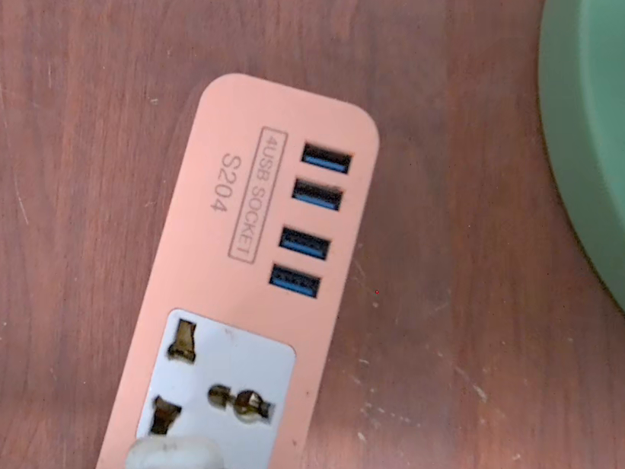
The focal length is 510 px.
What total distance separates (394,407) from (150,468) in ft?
0.326

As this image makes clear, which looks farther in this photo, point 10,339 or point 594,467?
point 594,467

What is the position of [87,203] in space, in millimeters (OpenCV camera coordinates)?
(-76, -10, 161)

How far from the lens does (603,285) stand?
185mm

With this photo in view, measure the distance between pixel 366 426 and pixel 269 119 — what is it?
97 millimetres

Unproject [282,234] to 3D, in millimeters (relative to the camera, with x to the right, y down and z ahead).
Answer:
(-11, 0, 170)

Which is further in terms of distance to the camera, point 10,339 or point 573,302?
point 573,302

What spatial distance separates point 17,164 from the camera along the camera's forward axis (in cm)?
15.8

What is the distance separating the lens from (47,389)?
15.3 centimetres

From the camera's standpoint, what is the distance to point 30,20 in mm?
165

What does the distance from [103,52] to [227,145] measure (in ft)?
0.180

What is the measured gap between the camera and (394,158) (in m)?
0.178

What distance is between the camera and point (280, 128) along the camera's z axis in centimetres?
17.3

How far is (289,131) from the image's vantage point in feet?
0.570

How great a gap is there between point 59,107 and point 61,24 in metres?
0.029

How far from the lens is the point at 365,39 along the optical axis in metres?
0.181

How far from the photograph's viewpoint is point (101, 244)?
161mm

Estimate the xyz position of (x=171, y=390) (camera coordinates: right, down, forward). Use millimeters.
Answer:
(-45, 46, 159)

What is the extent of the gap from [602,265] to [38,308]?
0.575ft

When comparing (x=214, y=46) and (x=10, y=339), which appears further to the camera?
(x=214, y=46)

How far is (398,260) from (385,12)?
3.09 inches
